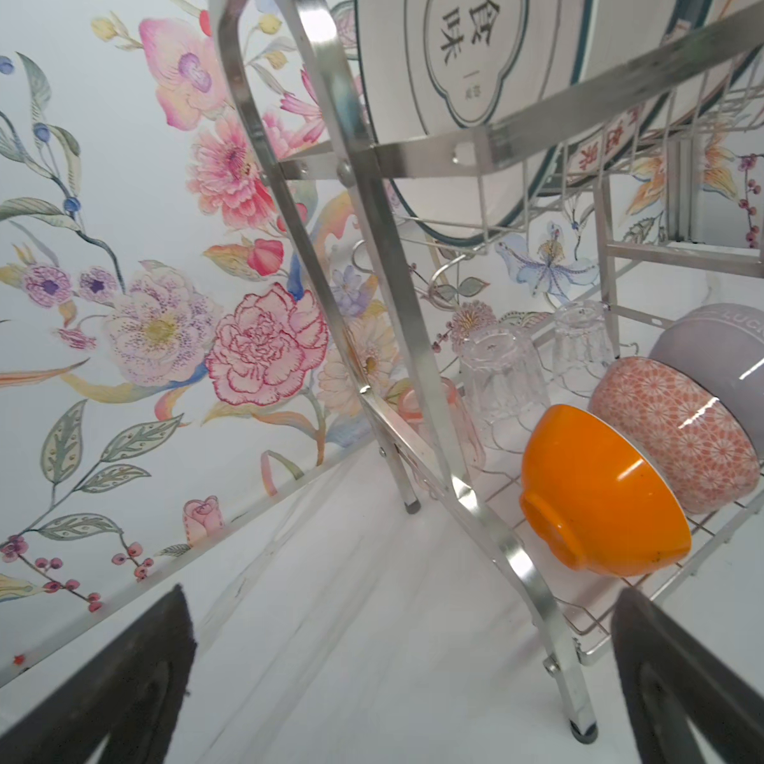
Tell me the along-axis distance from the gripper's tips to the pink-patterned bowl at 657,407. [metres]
Something like 0.178 metres.
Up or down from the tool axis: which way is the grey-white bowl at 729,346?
In the end effector's frame, pointing straight at the grey-white bowl at 729,346 requires the gripper to move down.
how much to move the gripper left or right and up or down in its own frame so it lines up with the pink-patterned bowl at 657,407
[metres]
It's 0.170 metres to the right and 0.058 metres down.
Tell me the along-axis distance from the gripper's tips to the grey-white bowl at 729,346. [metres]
Something like 0.206 metres.
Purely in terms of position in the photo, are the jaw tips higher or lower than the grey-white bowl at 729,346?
The jaw tips are lower in the photo.
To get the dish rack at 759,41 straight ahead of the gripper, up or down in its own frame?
In the gripper frame, the vertical direction toward the dish rack at 759,41 is up.
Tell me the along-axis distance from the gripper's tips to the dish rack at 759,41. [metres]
Something like 0.140 metres.
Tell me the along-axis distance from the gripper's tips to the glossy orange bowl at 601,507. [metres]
Something like 0.133 metres.
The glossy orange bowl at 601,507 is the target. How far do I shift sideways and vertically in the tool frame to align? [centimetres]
The in-plane displacement from the gripper axis to the glossy orange bowl at 601,507 amounts to 12.2 centimetres to the right and 9.6 centimetres down.
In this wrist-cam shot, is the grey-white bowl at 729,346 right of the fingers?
Yep
